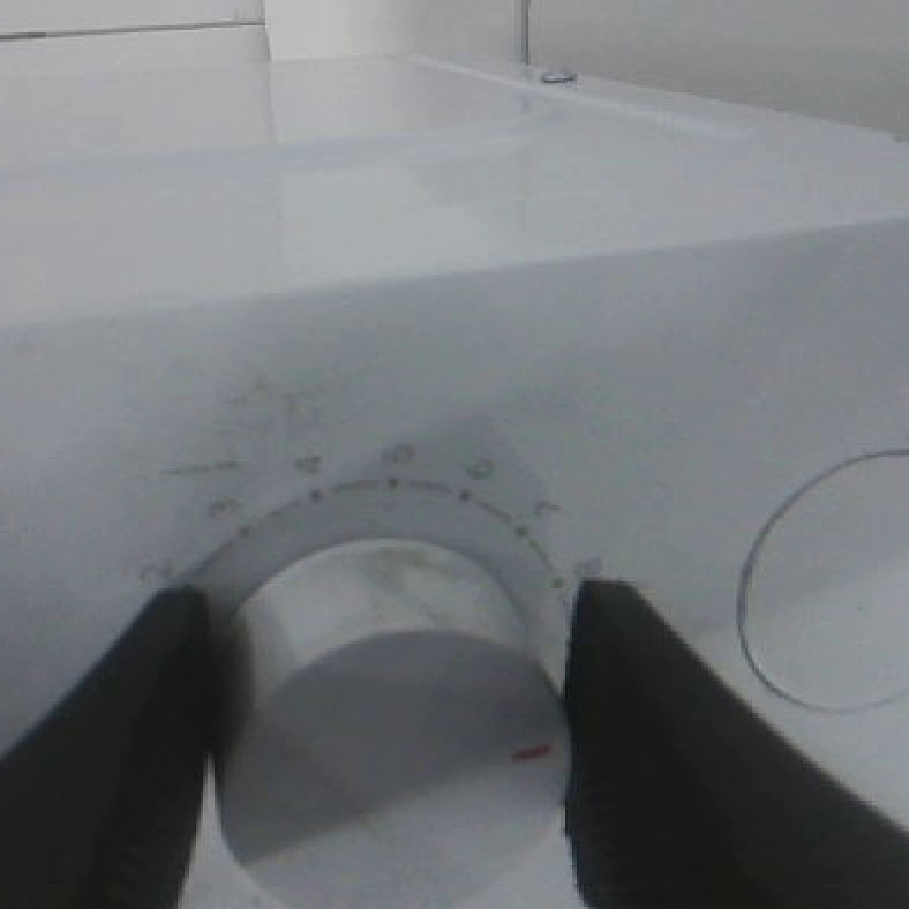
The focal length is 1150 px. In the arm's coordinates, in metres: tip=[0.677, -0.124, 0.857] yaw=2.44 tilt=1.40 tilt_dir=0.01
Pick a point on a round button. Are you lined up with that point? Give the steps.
Round button: at (864, 573)
Spot straight below the gripper: (379, 675)
Offset right in the picture ≈ -0.002 m
Offset up in the picture ≈ -0.010 m (measured in the arm's xy plane; from this camera angle, the point appears above the landing spot)
Picture right, in the arm's axes = (cos(yaw), sin(yaw)) = (cos(2.44), sin(2.44)) = (-0.764, 0.645)
Picture up, in the arm's axes = (-sin(yaw), cos(yaw)) = (-0.645, -0.764)
Move = offset right × picture right + offset up × picture up = -0.002 × (-0.764, 0.645) + (-0.010) × (-0.645, -0.764) = (0.008, 0.006) m
Goal = tip + move = (0.677, -0.124) + (0.008, 0.006) = (0.685, -0.118) m
Length of the move = √(0.008² + 0.006²) = 0.010 m
Lined up (within 0.02 m)? 0.010 < 0.02, so yes
